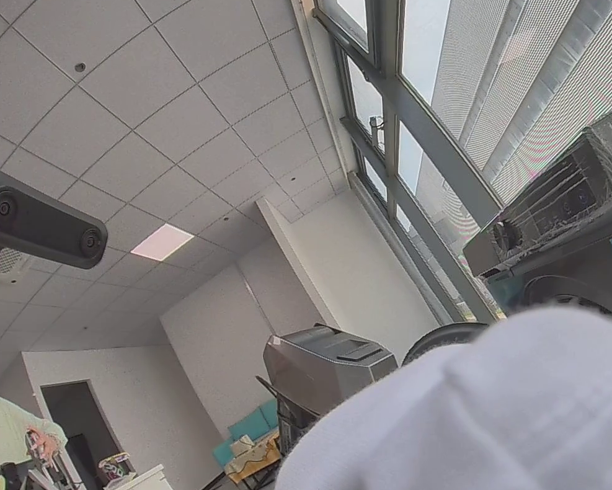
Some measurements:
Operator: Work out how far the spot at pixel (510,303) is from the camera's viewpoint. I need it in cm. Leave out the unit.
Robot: 65.7
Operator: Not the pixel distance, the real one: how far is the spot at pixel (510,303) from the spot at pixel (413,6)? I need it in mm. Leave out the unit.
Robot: 1456
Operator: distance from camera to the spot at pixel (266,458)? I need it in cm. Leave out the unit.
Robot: 329.5
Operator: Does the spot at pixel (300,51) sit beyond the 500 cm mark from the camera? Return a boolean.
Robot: False
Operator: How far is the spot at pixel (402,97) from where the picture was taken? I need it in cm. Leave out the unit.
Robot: 183.9
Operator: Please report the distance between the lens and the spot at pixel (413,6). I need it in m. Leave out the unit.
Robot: 1.298
